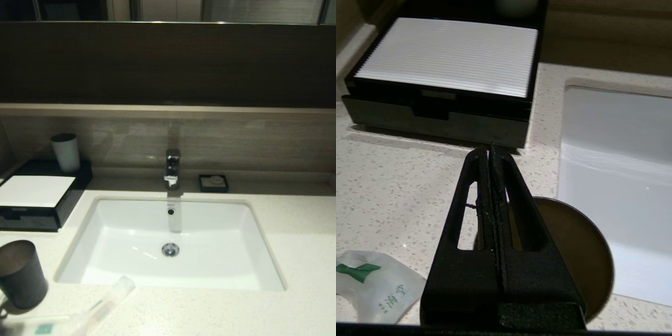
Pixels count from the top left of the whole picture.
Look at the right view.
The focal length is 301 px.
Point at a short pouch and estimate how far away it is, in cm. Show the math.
Pixel: (369, 284)
Edge pixels: (351, 304), (384, 254)
Size in pixels = √((384 − 351)² + (304 − 254)²) = 60 px
True size ≈ 5.0 cm
Distance = focal length × true size ÷ size in pixels = 301 × 5.0 ÷ 60 = 25.1 cm
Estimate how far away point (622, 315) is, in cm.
24.8
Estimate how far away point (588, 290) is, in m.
0.172
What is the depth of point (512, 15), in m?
0.419
